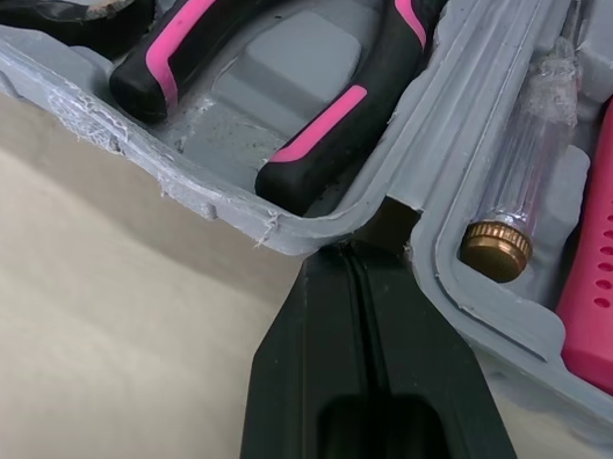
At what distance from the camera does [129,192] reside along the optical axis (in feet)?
0.34

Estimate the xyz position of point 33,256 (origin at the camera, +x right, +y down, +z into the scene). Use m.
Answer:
(-0.057, 0.006, 0.094)

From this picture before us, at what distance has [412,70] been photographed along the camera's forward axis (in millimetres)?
110

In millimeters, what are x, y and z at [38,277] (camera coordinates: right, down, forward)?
(-55, 10, 93)

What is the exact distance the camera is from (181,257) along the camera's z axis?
0.10m

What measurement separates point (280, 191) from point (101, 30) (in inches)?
2.21

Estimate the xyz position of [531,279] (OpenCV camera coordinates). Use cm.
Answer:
(4.9, 1.1, 9.8)

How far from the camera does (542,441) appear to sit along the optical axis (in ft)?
0.31

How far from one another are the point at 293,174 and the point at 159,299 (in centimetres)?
3.8

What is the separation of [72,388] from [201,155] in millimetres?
52

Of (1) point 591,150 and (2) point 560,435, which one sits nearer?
(2) point 560,435

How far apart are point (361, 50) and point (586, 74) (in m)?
0.07

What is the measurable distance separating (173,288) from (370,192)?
0.05 m

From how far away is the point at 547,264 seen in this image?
0.331 ft

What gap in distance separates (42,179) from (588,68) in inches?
5.70

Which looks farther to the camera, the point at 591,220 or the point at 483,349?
the point at 591,220

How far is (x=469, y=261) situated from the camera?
8.9 centimetres

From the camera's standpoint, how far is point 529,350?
80mm

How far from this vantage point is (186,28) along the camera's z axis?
3.74 inches

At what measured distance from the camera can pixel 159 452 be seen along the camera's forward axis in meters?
0.08
